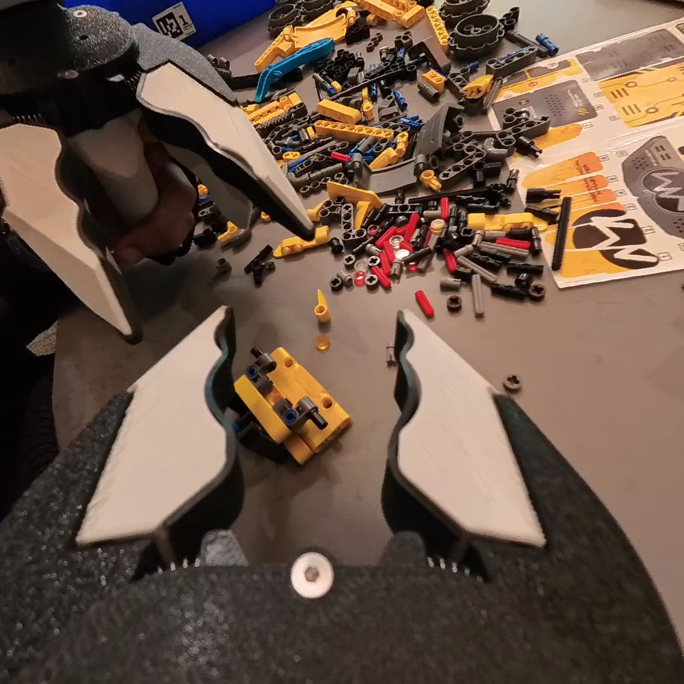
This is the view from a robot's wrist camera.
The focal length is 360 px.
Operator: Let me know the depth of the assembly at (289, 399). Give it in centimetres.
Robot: 17.3cm
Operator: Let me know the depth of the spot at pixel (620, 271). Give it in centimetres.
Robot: 17.8cm
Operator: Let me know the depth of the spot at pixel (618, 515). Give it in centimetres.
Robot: 13.4cm
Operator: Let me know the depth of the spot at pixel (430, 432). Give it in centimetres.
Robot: 8.2cm
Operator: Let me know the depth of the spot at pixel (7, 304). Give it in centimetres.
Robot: 23.7cm
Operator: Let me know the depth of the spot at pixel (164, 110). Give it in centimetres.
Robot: 14.3cm
